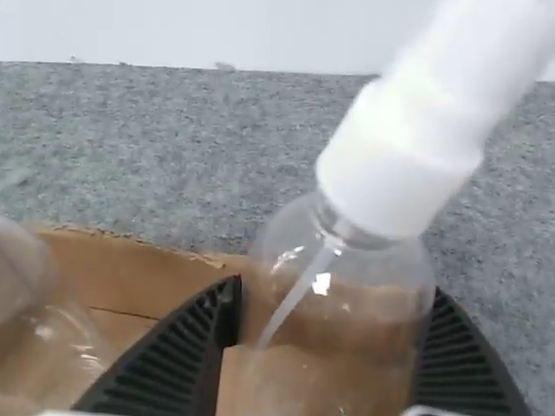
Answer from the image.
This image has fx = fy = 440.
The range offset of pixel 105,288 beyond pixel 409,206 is 3.8 inches.
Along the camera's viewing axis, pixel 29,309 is 6.9 inches out.
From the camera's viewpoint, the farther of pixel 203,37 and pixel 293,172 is pixel 203,37.
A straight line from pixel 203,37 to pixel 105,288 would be 7.8 inches long.
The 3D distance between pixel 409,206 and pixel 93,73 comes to 11.6 inches.
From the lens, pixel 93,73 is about 12.2 inches away.
